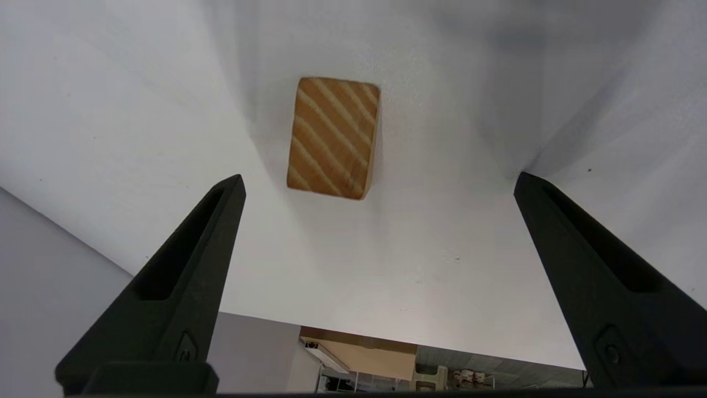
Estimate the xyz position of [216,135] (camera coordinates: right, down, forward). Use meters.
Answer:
(-0.057, -0.027, 0.142)

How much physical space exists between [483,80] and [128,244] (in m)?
0.27

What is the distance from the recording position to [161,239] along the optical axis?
242 mm

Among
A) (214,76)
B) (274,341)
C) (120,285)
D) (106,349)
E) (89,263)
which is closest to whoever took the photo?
(106,349)

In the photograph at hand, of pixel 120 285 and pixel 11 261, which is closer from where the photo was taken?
pixel 11 261

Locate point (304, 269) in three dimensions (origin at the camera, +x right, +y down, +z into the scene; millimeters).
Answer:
(-36, 44, 237)

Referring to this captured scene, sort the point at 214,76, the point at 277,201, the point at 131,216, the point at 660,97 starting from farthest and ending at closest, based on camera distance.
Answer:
the point at 131,216
the point at 277,201
the point at 214,76
the point at 660,97

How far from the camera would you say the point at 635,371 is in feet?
0.23

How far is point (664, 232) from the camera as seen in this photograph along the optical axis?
0.14 metres

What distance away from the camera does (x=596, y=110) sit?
0.10 m

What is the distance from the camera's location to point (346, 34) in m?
0.10

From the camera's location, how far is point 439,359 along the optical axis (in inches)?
112.69

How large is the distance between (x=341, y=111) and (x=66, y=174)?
0.582 ft

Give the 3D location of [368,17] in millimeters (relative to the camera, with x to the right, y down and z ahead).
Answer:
(2, -48, 92)

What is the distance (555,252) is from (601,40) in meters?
0.05

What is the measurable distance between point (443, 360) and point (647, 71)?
3.07 metres

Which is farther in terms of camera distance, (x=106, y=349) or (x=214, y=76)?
(x=214, y=76)

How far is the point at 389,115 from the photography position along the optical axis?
0.12 meters

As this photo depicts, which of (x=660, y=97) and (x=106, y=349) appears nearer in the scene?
(x=106, y=349)

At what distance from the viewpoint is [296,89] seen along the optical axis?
11.6 centimetres

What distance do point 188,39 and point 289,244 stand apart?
5.02 inches

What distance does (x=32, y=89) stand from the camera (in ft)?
0.47

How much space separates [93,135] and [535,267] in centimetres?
21.8
